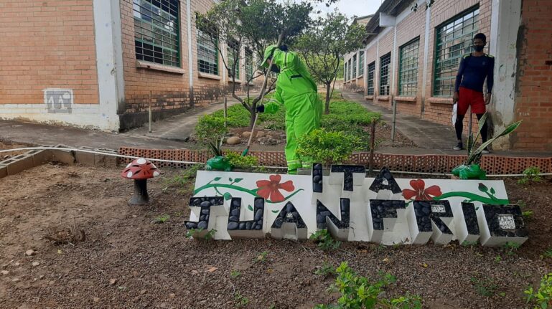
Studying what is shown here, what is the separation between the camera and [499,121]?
19.7ft

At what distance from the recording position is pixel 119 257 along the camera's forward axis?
274cm

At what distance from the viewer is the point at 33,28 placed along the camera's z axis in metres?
7.41

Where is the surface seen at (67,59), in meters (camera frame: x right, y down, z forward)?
(-3.96, -1.80, 7.43)

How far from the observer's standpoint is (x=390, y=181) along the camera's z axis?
10.1ft

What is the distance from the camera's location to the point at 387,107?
1532 centimetres

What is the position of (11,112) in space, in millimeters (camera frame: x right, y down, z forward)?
(-5267, -844, 7785)

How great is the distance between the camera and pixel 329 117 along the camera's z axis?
10.3 metres

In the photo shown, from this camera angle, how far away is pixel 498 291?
2.25 m

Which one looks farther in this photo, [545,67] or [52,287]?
[545,67]

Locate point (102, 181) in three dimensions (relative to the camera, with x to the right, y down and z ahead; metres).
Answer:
(-2.07, 0.32, 4.64)

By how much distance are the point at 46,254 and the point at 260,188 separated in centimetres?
161

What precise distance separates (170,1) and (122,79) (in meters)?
3.91

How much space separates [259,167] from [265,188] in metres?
1.35

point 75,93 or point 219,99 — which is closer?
point 75,93

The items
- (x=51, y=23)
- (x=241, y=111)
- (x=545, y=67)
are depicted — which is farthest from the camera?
(x=241, y=111)

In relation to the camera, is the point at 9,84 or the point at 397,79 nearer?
the point at 9,84

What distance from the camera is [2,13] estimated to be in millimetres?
7426

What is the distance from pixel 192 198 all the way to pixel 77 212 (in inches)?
52.6

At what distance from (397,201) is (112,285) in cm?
201

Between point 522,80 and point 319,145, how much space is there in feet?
13.8

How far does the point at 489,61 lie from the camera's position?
553cm

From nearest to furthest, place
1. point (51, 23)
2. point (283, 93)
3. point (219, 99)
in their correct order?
point (283, 93)
point (51, 23)
point (219, 99)
